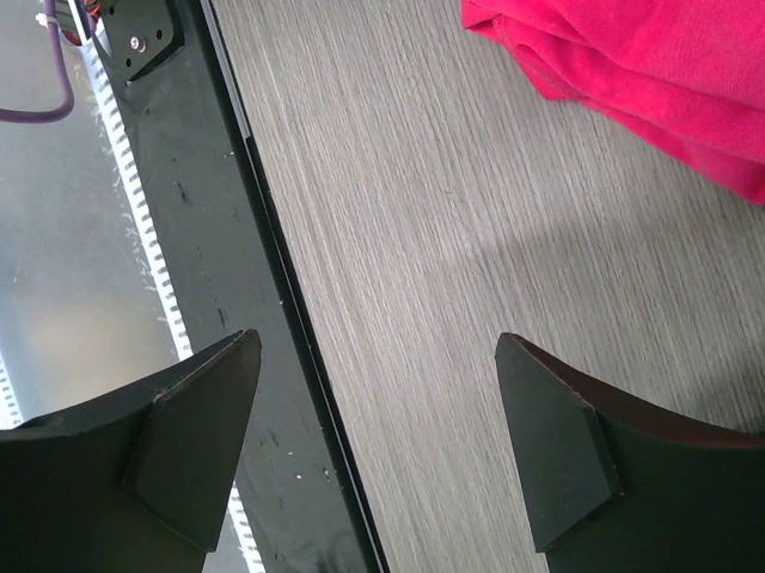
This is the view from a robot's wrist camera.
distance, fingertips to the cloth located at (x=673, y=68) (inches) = 5.2
